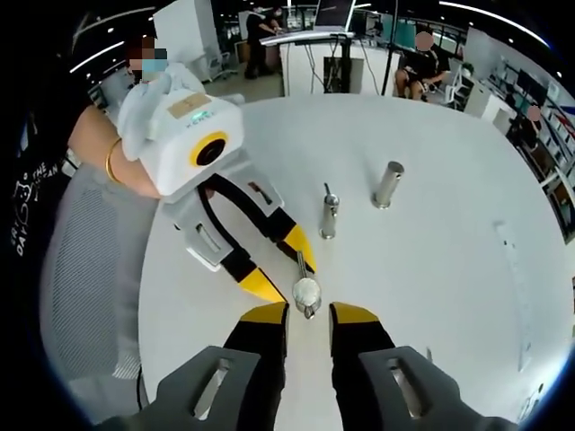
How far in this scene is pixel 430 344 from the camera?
0.444 ft

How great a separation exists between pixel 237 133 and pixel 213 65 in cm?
431.6

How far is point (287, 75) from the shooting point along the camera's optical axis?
1.477 m

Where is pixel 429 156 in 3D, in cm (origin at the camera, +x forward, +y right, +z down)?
(28.4, 24.3, -11.6)

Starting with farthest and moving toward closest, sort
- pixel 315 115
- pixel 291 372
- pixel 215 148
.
pixel 315 115, pixel 291 372, pixel 215 148

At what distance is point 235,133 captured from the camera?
0.361 ft

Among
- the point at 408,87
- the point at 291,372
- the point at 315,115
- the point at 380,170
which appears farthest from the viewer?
the point at 408,87

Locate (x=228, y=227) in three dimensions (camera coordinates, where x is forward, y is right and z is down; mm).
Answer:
(228, -89, 11)

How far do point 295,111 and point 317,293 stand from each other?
15.03 inches

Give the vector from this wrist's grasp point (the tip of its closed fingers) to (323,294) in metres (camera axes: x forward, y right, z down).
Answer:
(0.056, 0.021, 0.015)

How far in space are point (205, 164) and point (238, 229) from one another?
0.425ft

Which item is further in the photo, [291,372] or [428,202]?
[428,202]

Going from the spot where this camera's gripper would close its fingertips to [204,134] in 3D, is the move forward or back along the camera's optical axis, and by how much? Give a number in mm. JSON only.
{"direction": "back", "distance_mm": 39}

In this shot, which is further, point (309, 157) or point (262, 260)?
point (309, 157)

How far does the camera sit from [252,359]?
0.052 meters

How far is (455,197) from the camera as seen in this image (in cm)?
23.4

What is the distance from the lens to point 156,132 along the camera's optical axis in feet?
0.247

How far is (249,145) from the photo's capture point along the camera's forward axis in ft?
1.032

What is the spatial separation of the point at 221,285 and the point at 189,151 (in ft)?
0.504

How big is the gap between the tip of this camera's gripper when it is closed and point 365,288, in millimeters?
85

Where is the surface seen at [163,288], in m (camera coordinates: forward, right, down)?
(0.186, -0.174, 0.090)

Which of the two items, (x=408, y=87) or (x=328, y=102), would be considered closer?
(x=328, y=102)

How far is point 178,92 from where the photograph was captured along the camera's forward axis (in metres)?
0.082

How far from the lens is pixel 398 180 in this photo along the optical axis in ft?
0.616

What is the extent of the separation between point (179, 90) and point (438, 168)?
378mm

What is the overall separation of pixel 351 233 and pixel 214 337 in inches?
7.68

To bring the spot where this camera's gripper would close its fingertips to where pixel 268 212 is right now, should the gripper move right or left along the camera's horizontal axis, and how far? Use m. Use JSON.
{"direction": "left", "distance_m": 0.030}
